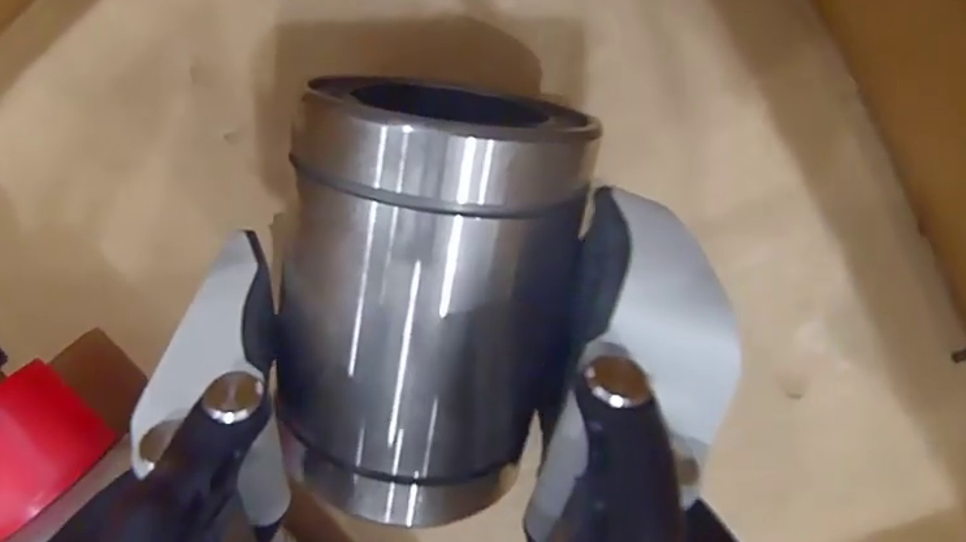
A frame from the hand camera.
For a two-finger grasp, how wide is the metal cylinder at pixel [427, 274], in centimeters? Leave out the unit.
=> 4.7
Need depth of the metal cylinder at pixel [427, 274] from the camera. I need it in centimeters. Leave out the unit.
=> 8.7
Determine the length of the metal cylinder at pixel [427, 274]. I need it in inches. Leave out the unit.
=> 3.0
